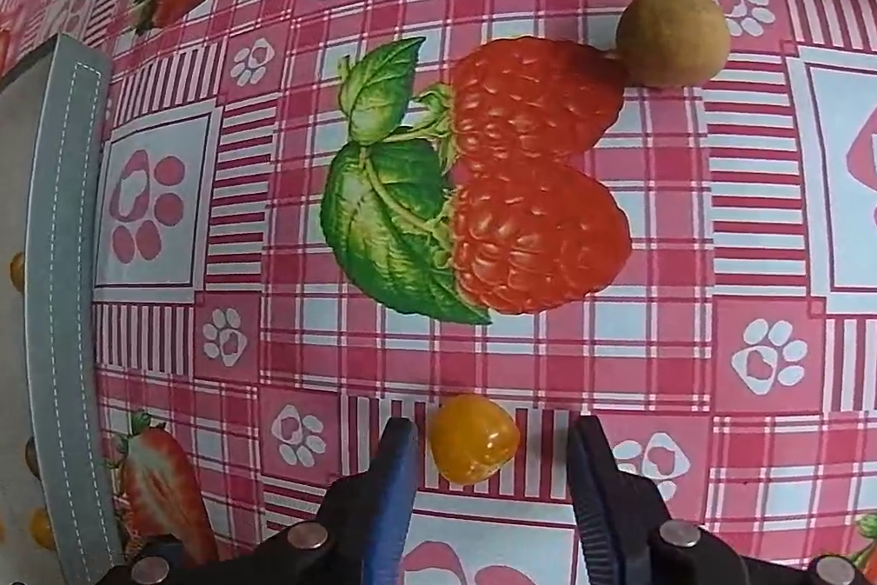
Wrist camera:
### Looking at the yellow cherry tomato at (471, 434), how wide is it (centimeters)?
About 2.1 cm.

